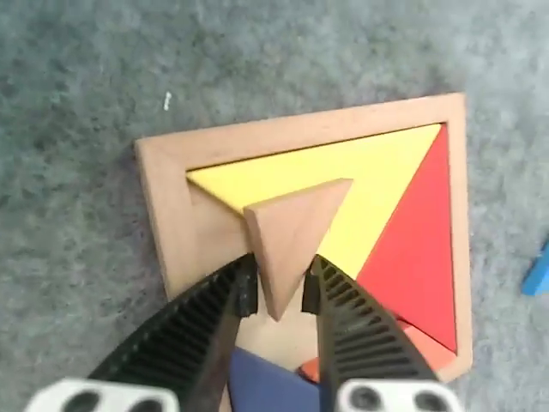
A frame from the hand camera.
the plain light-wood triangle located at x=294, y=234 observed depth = 4.9 inches
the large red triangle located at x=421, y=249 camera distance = 6.3 inches
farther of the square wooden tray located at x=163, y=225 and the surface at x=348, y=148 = the surface at x=348, y=148
